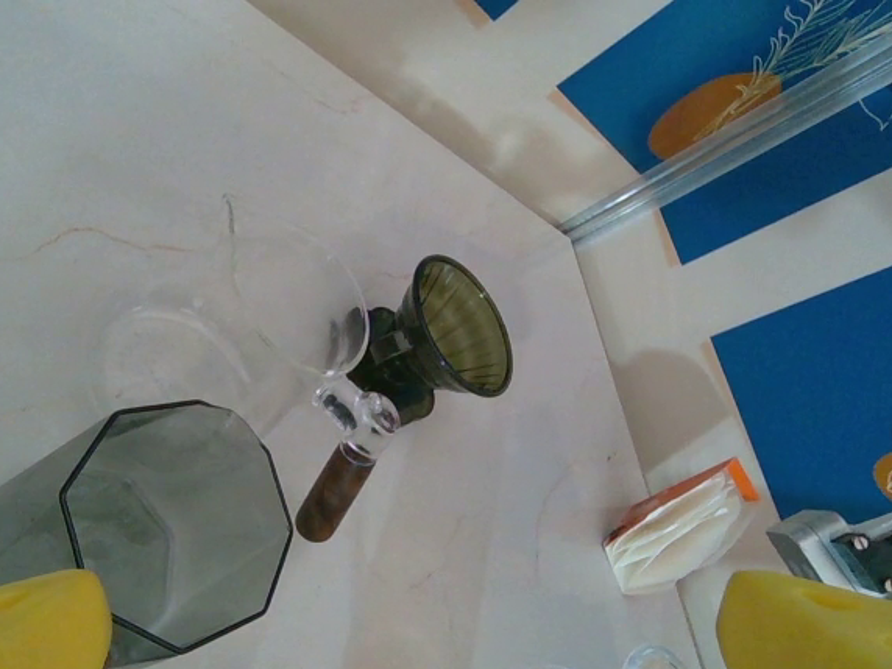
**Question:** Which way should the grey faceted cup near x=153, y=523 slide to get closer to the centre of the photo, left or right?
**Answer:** Right.

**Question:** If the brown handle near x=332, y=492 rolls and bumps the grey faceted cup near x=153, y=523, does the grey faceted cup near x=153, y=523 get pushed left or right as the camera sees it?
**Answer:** Left.

